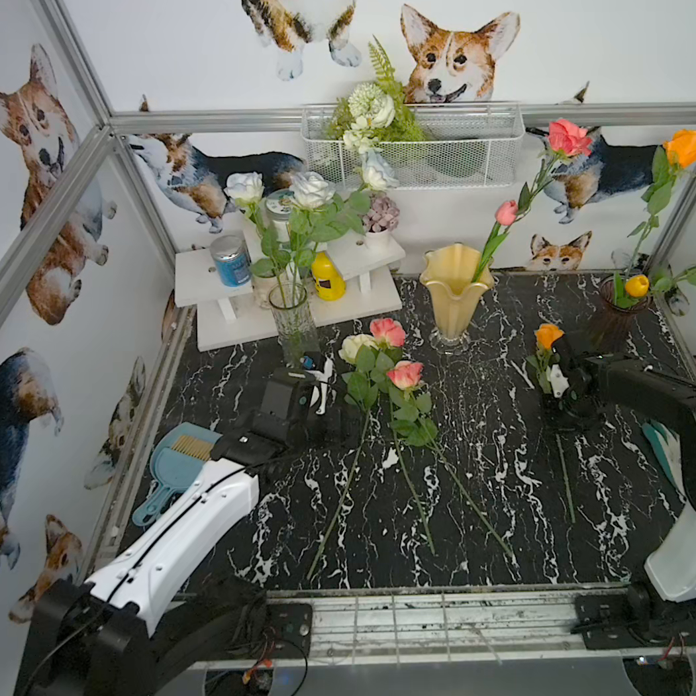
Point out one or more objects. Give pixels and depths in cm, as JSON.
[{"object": "small pink tulip", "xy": [504, 213], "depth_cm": 88.7}, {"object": "pink succulent in white pot", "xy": [383, 216], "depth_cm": 99.6}, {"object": "green white artificial bouquet", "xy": [377, 113], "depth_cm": 79.2}, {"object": "blue tin can", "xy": [230, 253], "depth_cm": 95.3}, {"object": "dark purple ribbed vase", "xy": [621, 305], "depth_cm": 90.0}, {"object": "white tiered display shelf", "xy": [349, 275], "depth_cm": 103.9}]
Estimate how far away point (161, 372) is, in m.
1.11
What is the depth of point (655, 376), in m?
0.63
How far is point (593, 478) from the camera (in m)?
0.91
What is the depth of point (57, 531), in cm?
79.9
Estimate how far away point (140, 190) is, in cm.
104.2
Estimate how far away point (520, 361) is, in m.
1.08
